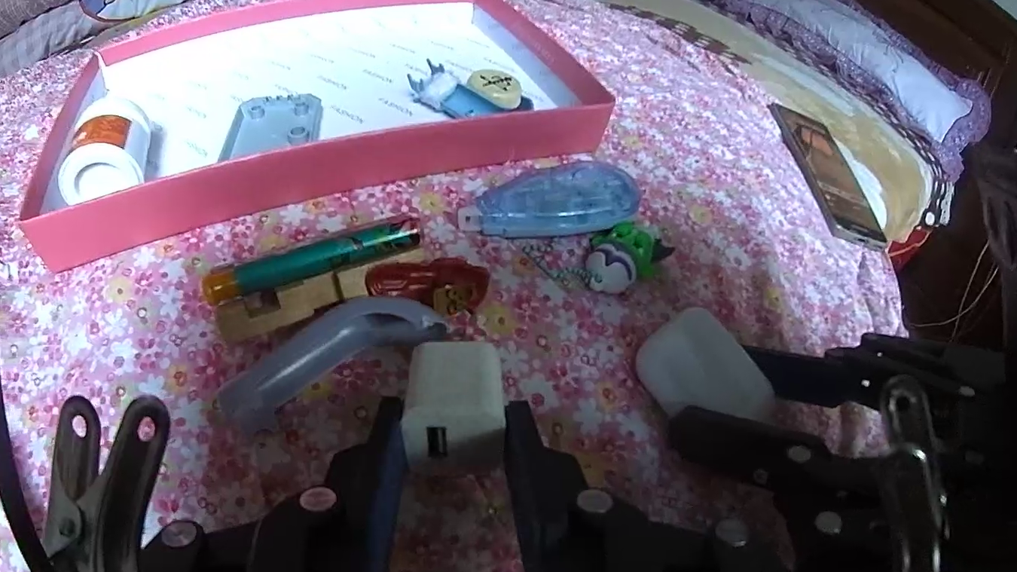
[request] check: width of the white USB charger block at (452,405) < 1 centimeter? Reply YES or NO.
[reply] NO.
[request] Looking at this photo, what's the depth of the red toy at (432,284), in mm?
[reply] 154 millimeters.
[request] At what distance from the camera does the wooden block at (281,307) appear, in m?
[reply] 0.143 meters.
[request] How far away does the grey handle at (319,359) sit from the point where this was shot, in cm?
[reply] 13.3 centimeters.
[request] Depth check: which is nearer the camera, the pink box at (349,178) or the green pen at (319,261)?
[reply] The green pen.
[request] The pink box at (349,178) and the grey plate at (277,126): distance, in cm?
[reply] 5.5 centimeters.
